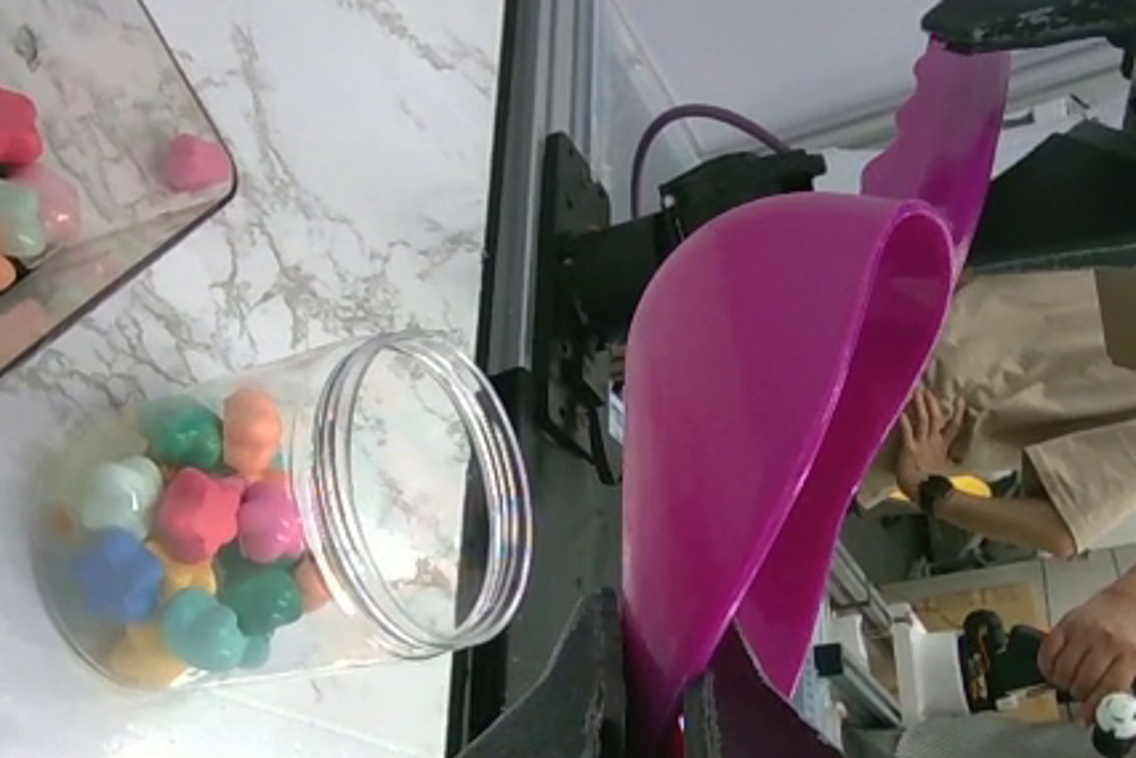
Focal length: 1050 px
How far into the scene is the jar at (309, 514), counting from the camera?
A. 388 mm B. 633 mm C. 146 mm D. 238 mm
D
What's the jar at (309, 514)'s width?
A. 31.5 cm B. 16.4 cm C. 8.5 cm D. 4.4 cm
C
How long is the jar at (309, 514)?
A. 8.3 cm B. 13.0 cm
B
